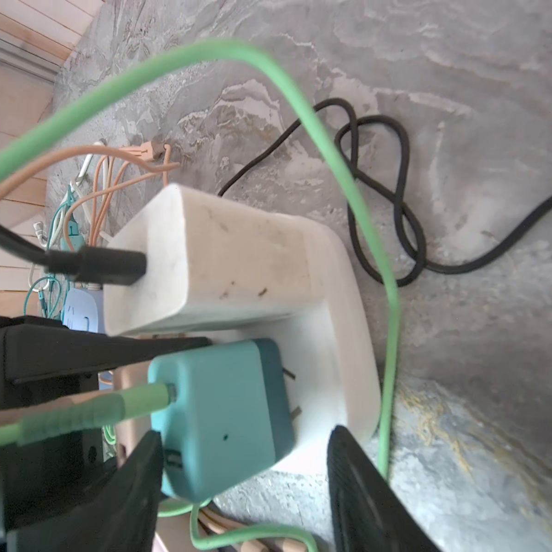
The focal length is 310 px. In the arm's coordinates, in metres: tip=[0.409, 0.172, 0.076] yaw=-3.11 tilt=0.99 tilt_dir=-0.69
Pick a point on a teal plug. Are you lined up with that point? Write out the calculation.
Teal plug: pixel (222, 416)
Where the gripper would land if it went straight down: (267, 433)
Offset right in the picture ≈ -0.005 m
Offset up in the picture ≈ 0.007 m
Picture right, in the arm's axes = (cos(yaw), sin(yaw)) = (cos(-3.11), sin(-3.11)) = (-1.000, -0.032)
Picture up, in the arm's axes = (-sin(yaw), cos(yaw)) = (0.032, -1.000)
Move = offset right × picture right + offset up × picture up = -0.005 × (-1.000, -0.032) + 0.007 × (0.032, -1.000) = (0.005, -0.007) m
New position = tip + move = (0.409, 0.172) + (0.005, -0.007) = (0.414, 0.165) m
Distance to move = √(0.005² + (-0.007)²) = 0.009 m
Lined up (within 0.02 m)? 0.009 < 0.02, so yes
